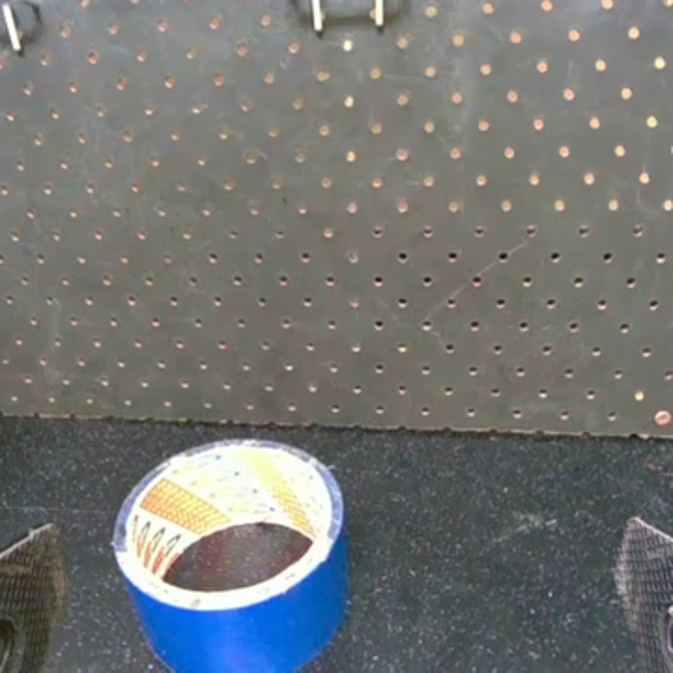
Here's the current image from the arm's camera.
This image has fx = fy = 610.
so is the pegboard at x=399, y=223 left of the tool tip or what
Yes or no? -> No.
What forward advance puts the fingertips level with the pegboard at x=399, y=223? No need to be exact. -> 24 centimeters.
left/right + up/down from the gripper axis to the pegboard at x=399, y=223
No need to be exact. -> Right by 3 centimeters; down by 2 centimeters.
